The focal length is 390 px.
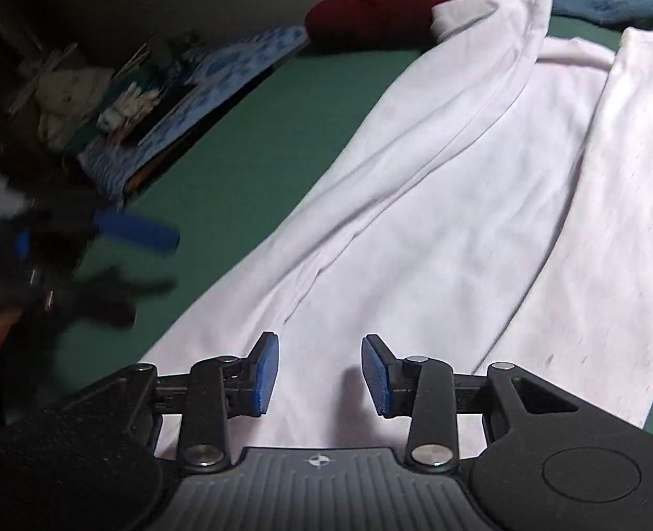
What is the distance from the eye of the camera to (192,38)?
0.921 meters

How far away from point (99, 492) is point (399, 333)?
0.558 ft

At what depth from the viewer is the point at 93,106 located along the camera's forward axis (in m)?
0.884

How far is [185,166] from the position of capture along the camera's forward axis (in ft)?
1.403

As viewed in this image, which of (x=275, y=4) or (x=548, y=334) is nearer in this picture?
(x=548, y=334)

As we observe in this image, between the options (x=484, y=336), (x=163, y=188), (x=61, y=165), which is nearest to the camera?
(x=484, y=336)

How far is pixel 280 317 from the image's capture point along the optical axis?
23.4 centimetres

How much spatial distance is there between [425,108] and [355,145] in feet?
0.229

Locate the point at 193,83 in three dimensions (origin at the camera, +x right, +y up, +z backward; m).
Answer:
(-0.254, 0.344, -0.656)

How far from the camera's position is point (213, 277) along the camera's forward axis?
0.946 feet

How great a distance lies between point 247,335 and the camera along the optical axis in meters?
0.225

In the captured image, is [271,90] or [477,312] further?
[271,90]

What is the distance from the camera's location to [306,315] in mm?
228

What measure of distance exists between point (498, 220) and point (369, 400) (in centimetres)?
12.3

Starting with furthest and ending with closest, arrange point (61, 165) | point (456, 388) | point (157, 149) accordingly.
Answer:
point (61, 165)
point (157, 149)
point (456, 388)

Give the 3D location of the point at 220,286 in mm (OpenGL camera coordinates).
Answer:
(-67, -14, -241)

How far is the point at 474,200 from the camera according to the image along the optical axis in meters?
0.225

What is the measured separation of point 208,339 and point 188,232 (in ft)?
0.501

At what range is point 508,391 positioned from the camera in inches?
3.05

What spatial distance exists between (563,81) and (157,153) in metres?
0.540

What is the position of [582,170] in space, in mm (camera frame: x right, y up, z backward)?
(141, 50, -177)

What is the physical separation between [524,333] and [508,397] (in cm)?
9.5
